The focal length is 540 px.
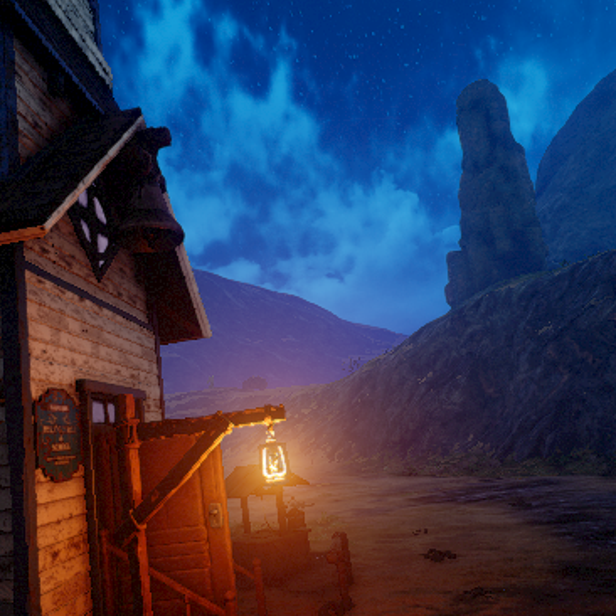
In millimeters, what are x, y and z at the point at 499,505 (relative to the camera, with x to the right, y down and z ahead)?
(5823, 6100, 16339)

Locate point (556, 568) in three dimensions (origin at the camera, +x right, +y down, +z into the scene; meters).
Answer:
(4.31, 4.56, 9.26)

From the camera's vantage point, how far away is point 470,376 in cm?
4121

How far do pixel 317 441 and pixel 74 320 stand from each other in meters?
41.7

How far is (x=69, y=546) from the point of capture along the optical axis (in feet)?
18.3

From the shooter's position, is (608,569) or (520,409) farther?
(520,409)

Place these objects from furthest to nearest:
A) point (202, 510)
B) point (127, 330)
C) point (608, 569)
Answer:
point (608, 569)
point (127, 330)
point (202, 510)

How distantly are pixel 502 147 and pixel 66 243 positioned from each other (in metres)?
68.7

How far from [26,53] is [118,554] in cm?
620

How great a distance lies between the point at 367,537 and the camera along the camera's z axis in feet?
45.2

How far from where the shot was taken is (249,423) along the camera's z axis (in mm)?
4926

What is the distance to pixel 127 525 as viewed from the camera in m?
4.69

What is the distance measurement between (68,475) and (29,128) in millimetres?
4149

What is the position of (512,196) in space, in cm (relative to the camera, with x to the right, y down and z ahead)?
(2320, -1249, 6379)

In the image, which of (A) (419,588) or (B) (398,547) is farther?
(B) (398,547)

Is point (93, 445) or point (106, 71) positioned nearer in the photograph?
point (93, 445)

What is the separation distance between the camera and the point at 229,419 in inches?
195

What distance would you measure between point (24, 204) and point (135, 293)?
3948 mm

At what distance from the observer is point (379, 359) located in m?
58.8

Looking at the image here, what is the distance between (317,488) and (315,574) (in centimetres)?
1884

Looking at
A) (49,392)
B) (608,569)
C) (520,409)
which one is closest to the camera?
(49,392)

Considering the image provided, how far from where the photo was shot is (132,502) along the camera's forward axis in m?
4.85

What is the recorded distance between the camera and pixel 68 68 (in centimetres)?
730
